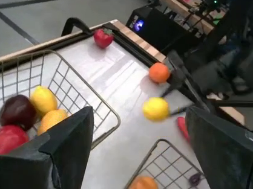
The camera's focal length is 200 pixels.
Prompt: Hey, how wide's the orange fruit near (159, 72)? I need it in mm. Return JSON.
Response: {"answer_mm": 79}

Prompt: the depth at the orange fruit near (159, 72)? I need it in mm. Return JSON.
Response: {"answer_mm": 726}

